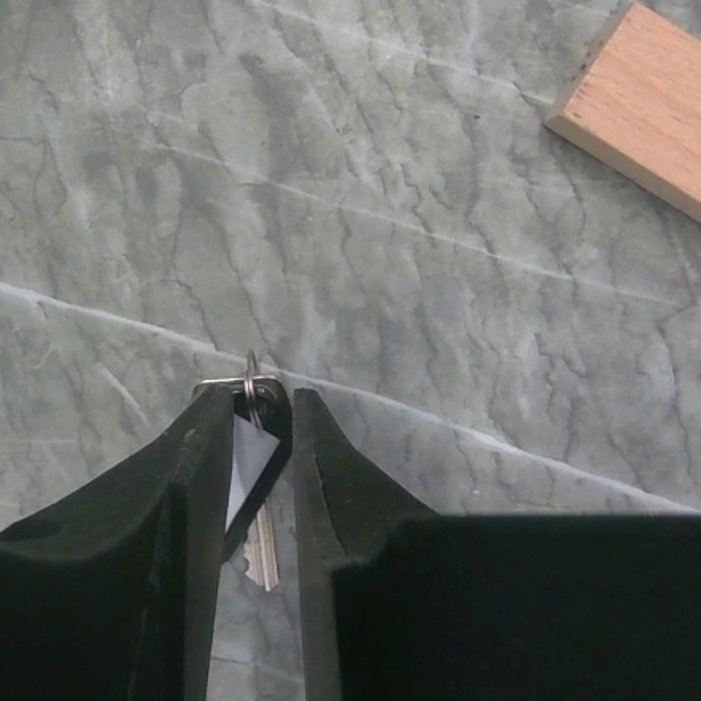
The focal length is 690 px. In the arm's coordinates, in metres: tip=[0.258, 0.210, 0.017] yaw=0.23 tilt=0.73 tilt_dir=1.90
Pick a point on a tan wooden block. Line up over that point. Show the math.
Tan wooden block: at (666, 112)
Going straight down, the gripper lands at: (263, 391)
Gap right in the picture ≈ 0.079 m
Gap up in the picture ≈ 0.060 m
Picture right, in the arm's axes = (cos(yaw), sin(yaw)) = (cos(0.23), sin(0.23)) = (0.974, 0.228)
Picture up, in the arm's axes = (-sin(yaw), cos(yaw)) = (-0.228, 0.974)
Move = gap right × picture right + gap up × picture up = 0.079 × (0.974, 0.228) + 0.060 × (-0.228, 0.974) = (0.063, 0.076) m
New position = tip + move = (0.258, 0.210) + (0.063, 0.076) = (0.321, 0.286) m
Distance to move = √(0.063² + 0.076²) = 0.099 m
Lined up before moving (within 0.02 m)? 0.099 ≥ 0.02, so no
